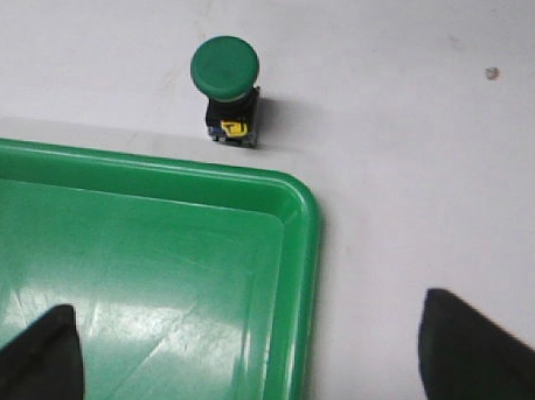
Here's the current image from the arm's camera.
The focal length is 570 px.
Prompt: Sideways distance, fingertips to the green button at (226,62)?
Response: 1.4 centimeters to the left

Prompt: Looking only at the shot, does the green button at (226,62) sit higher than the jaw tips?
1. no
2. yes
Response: 2. yes

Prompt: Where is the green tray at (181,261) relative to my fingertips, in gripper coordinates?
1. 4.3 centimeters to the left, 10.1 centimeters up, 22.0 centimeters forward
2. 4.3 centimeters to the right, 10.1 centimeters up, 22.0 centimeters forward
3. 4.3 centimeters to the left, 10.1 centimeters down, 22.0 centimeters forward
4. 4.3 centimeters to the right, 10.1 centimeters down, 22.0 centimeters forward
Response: 3. 4.3 centimeters to the left, 10.1 centimeters down, 22.0 centimeters forward

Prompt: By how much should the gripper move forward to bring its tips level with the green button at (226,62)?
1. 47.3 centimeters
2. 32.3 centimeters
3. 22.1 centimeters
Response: 3. 22.1 centimeters

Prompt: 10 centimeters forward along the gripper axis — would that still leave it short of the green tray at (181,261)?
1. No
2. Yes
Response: 2. Yes

